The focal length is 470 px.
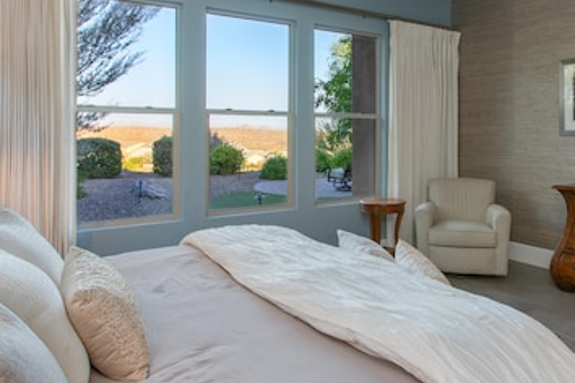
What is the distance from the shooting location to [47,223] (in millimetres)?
3418

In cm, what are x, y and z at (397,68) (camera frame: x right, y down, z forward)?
(114, -126, 460)

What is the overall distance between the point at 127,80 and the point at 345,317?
295cm

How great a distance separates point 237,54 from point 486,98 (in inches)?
106

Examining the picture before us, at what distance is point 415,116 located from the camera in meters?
4.75

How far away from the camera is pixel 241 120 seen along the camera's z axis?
4.22 metres

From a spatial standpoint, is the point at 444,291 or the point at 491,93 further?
the point at 491,93

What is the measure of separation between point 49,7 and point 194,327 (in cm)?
263

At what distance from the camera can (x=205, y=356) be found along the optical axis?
4.92 ft

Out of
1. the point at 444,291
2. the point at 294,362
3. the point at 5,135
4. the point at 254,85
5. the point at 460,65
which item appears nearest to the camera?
the point at 294,362

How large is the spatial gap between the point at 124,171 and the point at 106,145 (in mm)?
239

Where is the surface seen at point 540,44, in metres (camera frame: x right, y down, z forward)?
(2.50, -1.45, 4.19)

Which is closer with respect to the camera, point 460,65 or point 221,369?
point 221,369

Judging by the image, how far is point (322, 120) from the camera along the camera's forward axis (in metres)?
4.58

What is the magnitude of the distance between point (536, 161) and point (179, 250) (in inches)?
140

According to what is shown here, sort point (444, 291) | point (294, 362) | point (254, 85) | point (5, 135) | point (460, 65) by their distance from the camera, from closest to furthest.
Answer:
point (294, 362), point (444, 291), point (5, 135), point (254, 85), point (460, 65)

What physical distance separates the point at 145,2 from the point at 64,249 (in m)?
1.91

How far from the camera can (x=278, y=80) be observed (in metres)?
4.32

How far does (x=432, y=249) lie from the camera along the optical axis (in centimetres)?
424

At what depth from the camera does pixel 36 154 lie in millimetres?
3346

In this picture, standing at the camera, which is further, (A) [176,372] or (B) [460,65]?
(B) [460,65]

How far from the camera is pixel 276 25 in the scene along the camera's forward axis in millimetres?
4259

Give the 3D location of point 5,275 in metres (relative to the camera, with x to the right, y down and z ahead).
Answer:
(-0.70, 0.20, 1.34)
